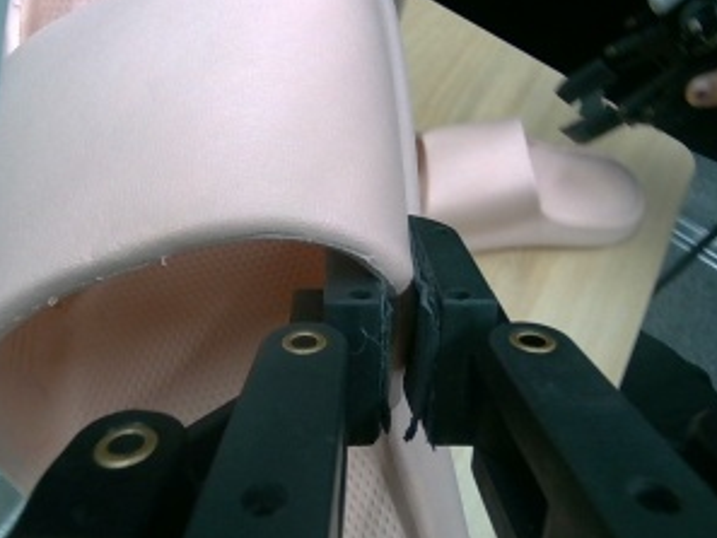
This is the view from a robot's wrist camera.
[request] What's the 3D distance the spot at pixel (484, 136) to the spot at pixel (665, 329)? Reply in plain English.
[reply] They're about 1018 mm apart.
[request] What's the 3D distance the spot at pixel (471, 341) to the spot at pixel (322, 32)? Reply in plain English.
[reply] They're about 68 mm apart.
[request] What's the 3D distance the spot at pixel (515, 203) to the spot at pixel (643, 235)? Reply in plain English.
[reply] They're about 164 mm apart.
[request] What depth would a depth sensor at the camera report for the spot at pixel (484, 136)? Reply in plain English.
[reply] It's 380 mm away.
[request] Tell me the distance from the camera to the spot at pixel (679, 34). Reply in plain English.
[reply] 339 mm or so.
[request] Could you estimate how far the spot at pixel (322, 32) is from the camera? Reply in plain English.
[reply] It's 106 mm away.
